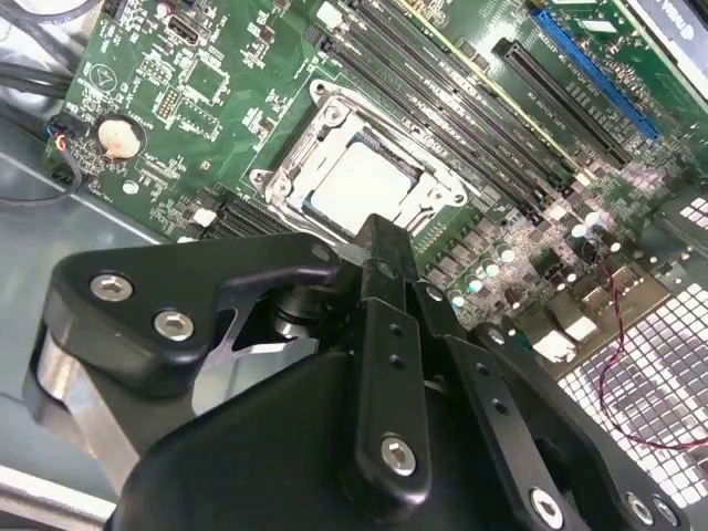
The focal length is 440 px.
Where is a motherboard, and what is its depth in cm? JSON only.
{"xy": [517, 132], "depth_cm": 22.5}
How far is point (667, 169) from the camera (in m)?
0.240
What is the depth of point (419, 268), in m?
0.270
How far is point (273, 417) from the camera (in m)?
0.070
